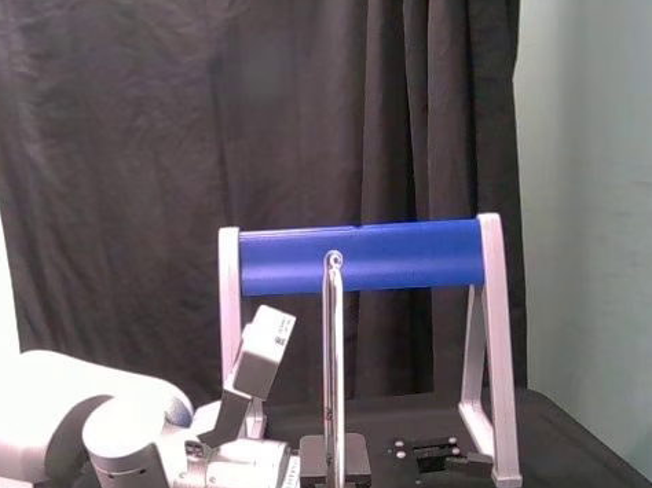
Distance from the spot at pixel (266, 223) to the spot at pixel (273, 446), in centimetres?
92.1 cm.
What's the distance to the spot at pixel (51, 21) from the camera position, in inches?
53.3 in.
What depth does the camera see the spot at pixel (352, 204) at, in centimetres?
116.3 cm.
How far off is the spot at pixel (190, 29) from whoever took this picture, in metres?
1.261 m.
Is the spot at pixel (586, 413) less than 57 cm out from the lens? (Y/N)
N.
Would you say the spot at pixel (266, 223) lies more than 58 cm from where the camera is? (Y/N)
Y.
